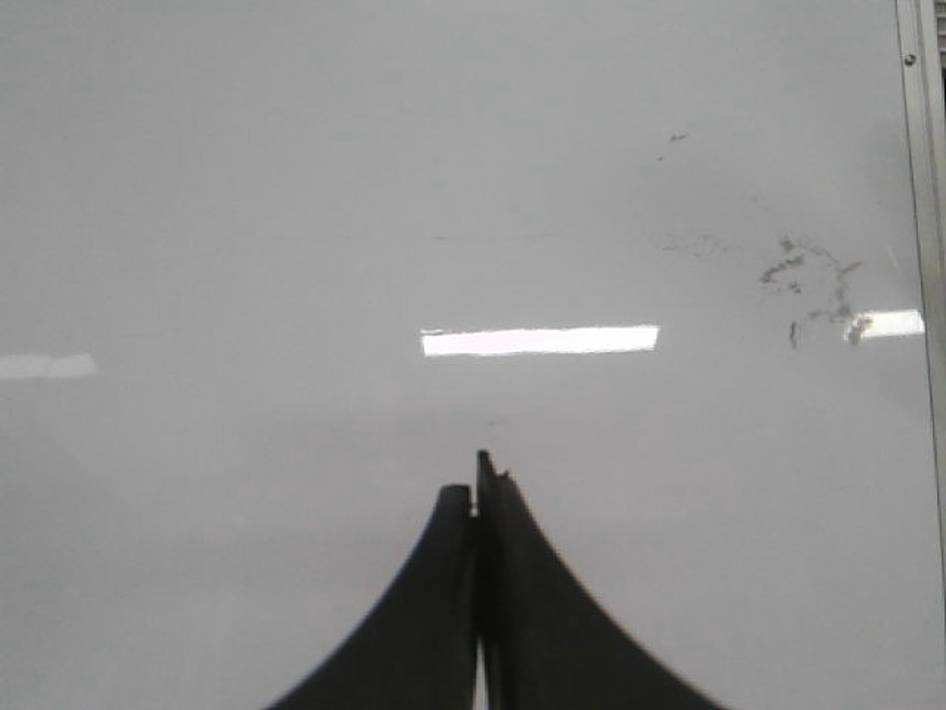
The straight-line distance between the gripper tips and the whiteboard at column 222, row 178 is 34 centimeters.
